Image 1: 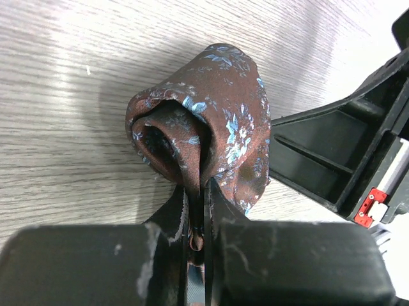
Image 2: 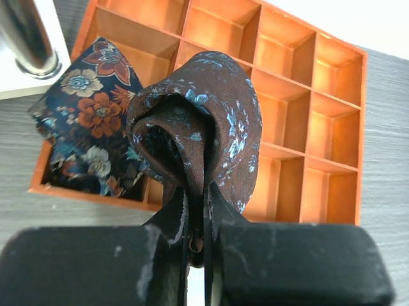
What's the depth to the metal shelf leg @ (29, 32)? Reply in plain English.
Seen from the camera, the metal shelf leg @ (29, 32) lies at a depth of 0.147m.

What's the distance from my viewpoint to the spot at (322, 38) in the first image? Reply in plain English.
The z-distance from the camera to the spot at (322, 38) in the first image is 0.236m.

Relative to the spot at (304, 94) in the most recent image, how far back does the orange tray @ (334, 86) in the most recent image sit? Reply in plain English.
The orange tray @ (334, 86) in the most recent image sits deeper in the scene than the spot at (304, 94) in the most recent image, by 0.065m.

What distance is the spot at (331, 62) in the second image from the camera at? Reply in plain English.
The spot at (331, 62) in the second image lies at roughly 0.377m from the camera.

